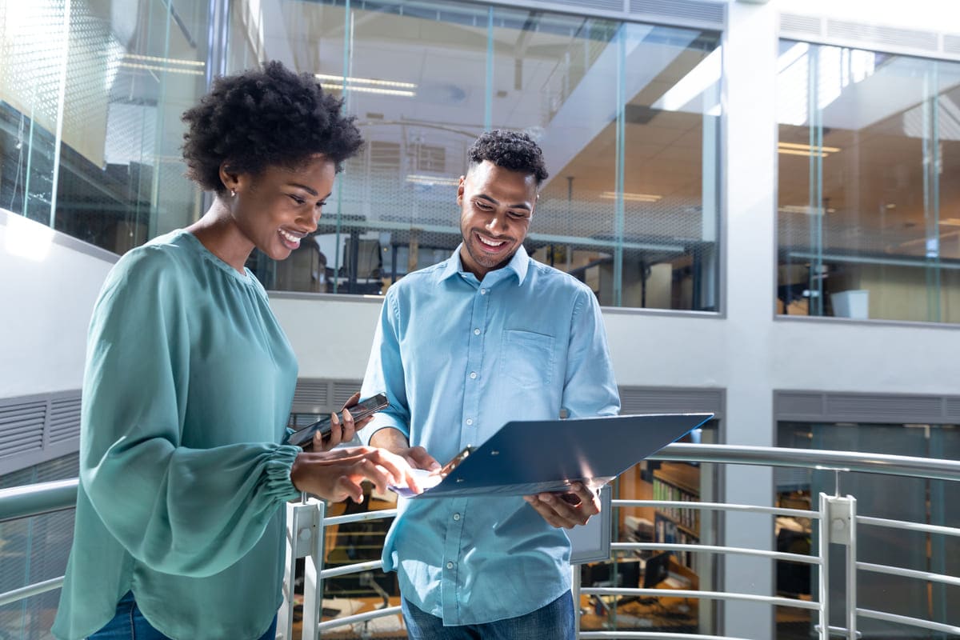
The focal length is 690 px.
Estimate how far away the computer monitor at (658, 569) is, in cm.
644.1
